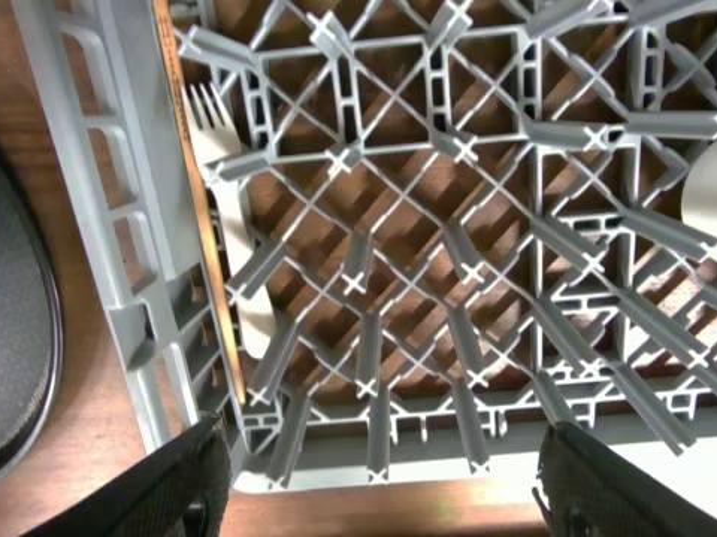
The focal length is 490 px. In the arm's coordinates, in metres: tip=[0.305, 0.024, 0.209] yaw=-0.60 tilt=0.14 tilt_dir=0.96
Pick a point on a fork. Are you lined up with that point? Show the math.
Fork: pixel (215, 142)
Spot straight below the gripper: (387, 226)
Offset right in the image ≈ -0.092 m
Offset up in the image ≈ 0.051 m
Image right, in the arm's axes = (cos(yaw), sin(yaw)) = (cos(-0.60), sin(-0.60)) = (0.825, -0.565)
Image up, in the arm's axes = (-sin(yaw), cos(yaw)) = (0.565, 0.825)
Move = offset right * image right + offset up * image up = -0.092 * (0.825, -0.565) + 0.051 * (0.565, 0.825) = (-0.047, 0.094) m
New position = tip + move = (0.305, 0.024) + (-0.047, 0.094) = (0.258, 0.118) m
Length of the move = sqrt((-0.047)^2 + 0.094^2) = 0.105 m
Lined up (within 0.02 m)? 0.105 >= 0.02, so no
